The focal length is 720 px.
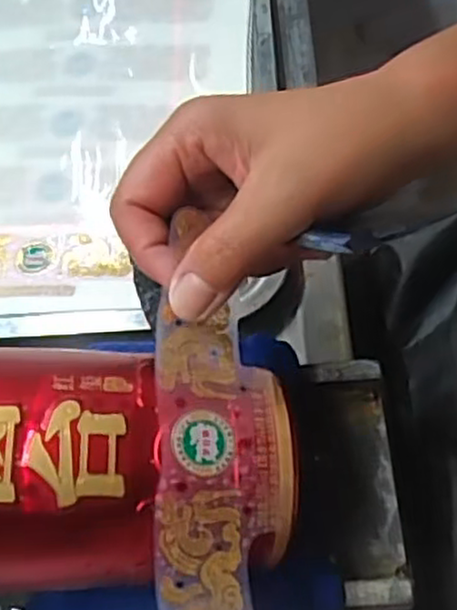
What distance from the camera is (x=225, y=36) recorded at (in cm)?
44.9

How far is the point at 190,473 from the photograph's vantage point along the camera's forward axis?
0.238 meters

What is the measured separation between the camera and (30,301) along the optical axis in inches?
14.76

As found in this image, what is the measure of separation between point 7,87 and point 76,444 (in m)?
0.309

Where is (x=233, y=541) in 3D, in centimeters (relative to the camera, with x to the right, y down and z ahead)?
(0.1, 7.8, 23.8)

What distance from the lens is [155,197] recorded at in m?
0.261

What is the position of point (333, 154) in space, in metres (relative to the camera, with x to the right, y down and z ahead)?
(0.036, -0.052, 0.246)

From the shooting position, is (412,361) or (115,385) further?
(412,361)

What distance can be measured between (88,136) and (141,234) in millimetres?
195

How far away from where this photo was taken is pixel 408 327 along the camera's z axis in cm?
43.2

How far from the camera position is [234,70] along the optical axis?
17.35 inches

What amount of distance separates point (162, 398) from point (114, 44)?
0.986 ft

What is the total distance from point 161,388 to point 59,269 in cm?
16.7

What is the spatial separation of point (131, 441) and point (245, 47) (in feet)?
0.970

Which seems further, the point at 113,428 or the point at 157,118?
the point at 157,118

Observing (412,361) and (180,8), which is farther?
(180,8)

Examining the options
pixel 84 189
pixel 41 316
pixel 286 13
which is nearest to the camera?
pixel 41 316

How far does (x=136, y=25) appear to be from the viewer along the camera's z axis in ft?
1.525

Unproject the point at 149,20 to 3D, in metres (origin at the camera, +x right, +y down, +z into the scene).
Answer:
(-0.053, -0.189, 0.467)

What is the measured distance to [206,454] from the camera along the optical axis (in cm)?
24.2

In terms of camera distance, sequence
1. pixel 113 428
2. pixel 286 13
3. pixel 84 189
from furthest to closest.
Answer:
pixel 286 13, pixel 84 189, pixel 113 428

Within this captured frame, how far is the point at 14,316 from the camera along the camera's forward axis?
368 mm

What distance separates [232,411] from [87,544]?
0.064 meters
